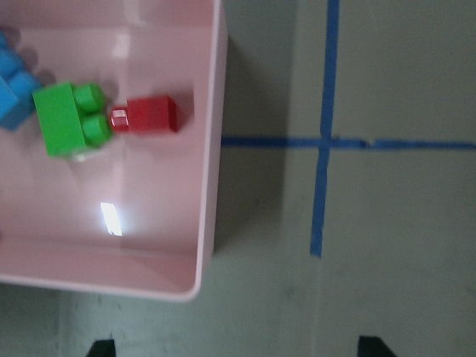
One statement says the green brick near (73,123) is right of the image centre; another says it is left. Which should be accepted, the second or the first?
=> the second
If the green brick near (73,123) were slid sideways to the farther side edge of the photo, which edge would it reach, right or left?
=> right
